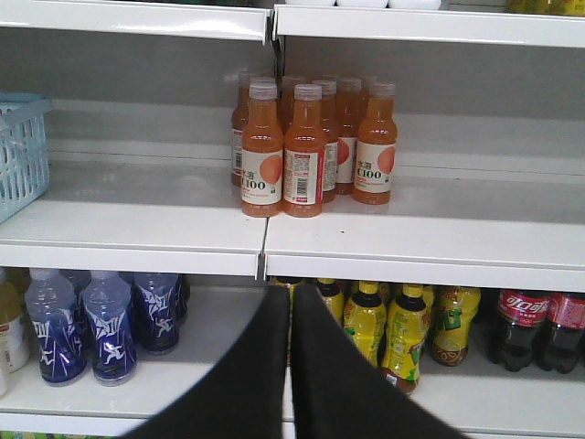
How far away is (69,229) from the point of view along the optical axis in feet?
2.092

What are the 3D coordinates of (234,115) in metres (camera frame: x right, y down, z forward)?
(-0.096, -0.158, 0.787)

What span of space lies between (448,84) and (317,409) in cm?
87.1

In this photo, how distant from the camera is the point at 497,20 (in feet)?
1.540

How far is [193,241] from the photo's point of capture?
0.619m

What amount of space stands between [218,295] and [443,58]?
665mm

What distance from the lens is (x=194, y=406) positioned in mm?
65

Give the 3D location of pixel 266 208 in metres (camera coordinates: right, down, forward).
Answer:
(-0.036, 0.003, 0.694)

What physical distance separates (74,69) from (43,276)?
15.41 inches

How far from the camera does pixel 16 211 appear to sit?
67.1cm

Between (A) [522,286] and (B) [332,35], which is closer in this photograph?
(B) [332,35]

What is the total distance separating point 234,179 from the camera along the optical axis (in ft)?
2.688

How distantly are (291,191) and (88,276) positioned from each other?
36.5 cm

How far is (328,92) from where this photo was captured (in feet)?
2.287

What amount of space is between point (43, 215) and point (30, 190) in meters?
0.057

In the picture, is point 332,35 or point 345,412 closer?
point 345,412

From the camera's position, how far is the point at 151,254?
59.7 cm

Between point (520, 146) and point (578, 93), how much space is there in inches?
5.23

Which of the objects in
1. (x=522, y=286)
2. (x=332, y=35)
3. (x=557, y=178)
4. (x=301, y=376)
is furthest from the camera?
(x=557, y=178)

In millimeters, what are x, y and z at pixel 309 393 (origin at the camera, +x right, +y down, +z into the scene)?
(3, 30, 72)

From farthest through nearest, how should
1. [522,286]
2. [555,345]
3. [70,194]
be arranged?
[555,345] → [70,194] → [522,286]

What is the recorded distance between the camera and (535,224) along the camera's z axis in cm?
71.4

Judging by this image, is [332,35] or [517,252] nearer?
[332,35]
